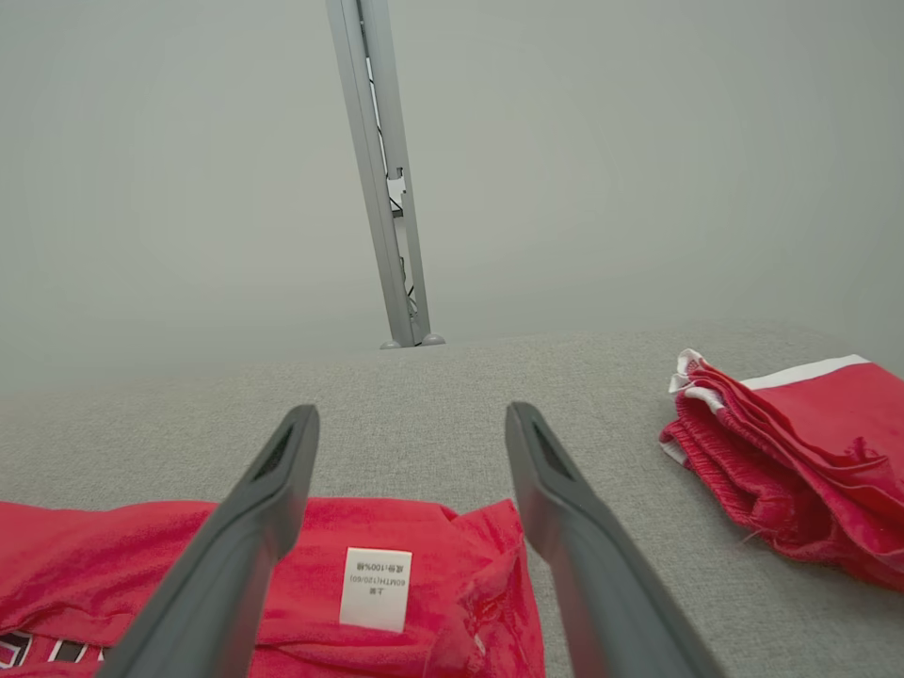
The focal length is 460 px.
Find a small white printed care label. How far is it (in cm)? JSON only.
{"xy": [379, 568], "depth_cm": 18.4}
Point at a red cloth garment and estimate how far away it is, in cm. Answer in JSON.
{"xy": [826, 458], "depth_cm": 18.5}
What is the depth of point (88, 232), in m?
0.738
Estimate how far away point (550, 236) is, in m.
0.685
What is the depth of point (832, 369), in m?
0.286
